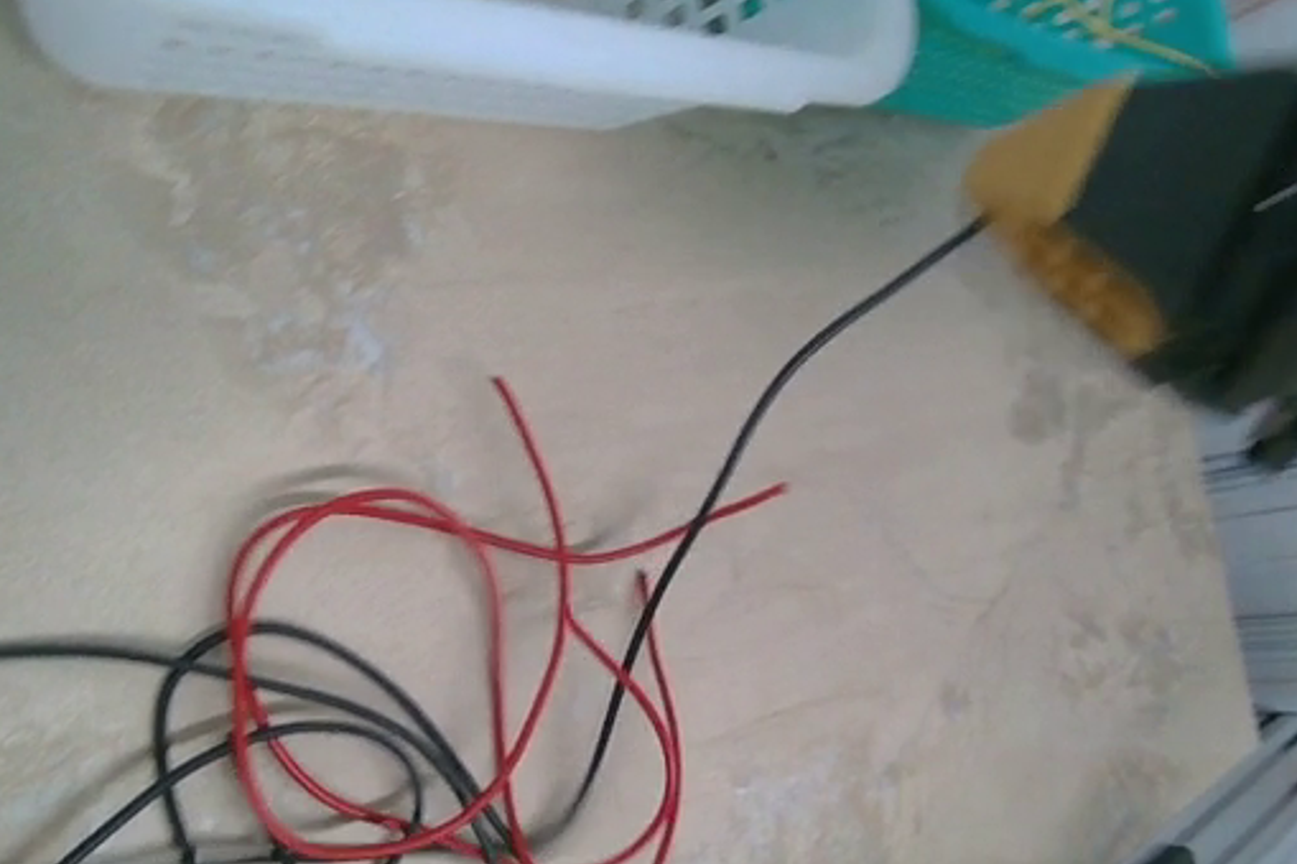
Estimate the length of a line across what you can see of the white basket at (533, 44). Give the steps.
Real span ~ 24.1 cm
Opposite edges: (42, 47), (913, 47)
Span in the image = 913 - 42 = 871 px
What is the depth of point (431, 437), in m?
0.307
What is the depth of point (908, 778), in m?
0.426
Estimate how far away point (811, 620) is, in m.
0.401
